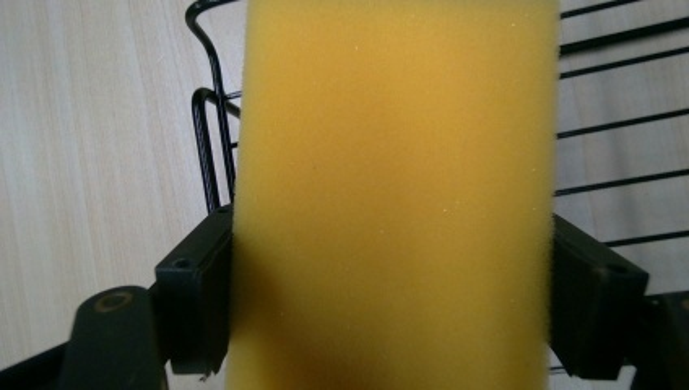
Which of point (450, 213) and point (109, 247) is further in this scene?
point (109, 247)

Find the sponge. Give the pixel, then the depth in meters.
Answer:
[390, 187], 0.067 meters

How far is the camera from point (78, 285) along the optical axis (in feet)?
0.561

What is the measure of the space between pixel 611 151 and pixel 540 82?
0.095 meters

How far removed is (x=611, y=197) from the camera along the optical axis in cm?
13.5

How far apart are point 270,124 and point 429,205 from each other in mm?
34

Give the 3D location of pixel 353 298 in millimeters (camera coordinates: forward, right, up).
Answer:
(68, 2, -20)

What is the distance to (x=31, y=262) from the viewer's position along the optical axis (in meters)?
0.175

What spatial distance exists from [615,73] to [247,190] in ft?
0.483

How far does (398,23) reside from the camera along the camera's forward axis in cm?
6.4

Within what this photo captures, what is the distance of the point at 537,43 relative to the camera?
66mm

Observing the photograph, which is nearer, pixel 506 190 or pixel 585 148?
pixel 506 190

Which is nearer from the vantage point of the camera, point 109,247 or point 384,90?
point 384,90

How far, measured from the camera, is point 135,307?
0.199 ft

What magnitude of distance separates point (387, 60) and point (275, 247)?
42mm

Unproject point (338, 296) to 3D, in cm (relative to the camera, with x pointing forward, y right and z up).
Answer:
(6.9, -0.1, -2.0)

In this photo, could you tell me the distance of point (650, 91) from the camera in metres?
0.134

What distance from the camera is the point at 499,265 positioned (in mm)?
68
